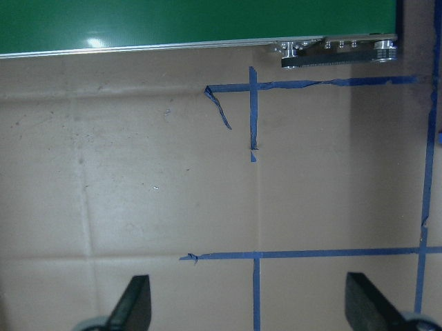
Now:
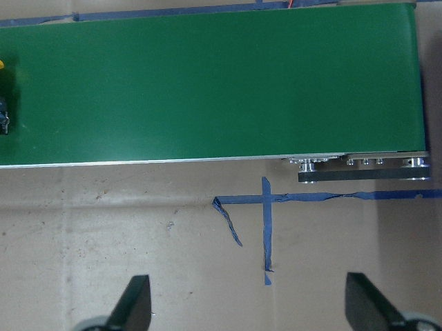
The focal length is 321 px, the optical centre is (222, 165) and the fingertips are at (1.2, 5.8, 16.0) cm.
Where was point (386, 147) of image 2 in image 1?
[360, 29]
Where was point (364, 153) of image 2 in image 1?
[341, 36]
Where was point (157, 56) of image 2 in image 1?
out of view
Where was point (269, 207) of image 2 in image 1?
[255, 94]
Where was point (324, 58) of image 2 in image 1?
out of view
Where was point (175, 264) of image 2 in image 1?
[173, 146]
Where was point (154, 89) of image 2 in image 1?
out of view
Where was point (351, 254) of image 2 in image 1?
[326, 134]
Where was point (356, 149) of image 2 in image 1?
[333, 32]
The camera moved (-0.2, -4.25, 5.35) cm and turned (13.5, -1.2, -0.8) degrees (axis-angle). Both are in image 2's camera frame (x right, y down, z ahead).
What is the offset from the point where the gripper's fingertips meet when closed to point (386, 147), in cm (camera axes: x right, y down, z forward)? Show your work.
In image 1: (360, 29)
Lens distortion: small
With the camera's turn undone = (360, 29) rotated by (-13.5, 1.2, 0.8) degrees = (360, 113)
Shift in y = 113 - 147 = -34 px
Pixels from centre = 113 - 165 = -52 px
Depth = (focal length * move down - pixels from centre * move ahead) / shift = (321 * (-4.25) - (-52) * 5.35) / (-34) = (-1364.25 - (-278.2)) / (-34) = -1086.05 / (-34) = 31.9 cm
Right of the camera = (x - centre x) * depth / focal length = (386 - 222) * 31.9 / 321 = 16.3 cm
Down from the camera = (y - centre y) * depth / focal length = (147 - 165) * 31.9 / 321 = -1.8 cm
Offset = (right, down, depth) - fingertips = (16.3, -1.8, 31.9) - (1.2, 5.8, 16.0) = (15.1, -7.6, 15.9) cm
Would the fingertips close on that exact spot? no
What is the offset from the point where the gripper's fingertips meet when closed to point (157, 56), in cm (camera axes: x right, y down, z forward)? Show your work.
In image 1: out of view, so can't triangulate
Depth by eye ≈ 33.4 cm
Right of the camera = (x - centre x) * depth / focal length = (157 - 222) * 33.4 / 321 = -6.8 cm
Down from the camera = (y - centre y) * depth / focal length = (56 - 165) * 33.4 / 321 = -11.3 cm
Offset = (right, down, depth) - fingertips = (-6.8, -11.3, 33.4) - (1.2, 5.8, 16.0) = (-8.0, -17.1, 17.4) cm
Would the fingertips close on that exact spot? no
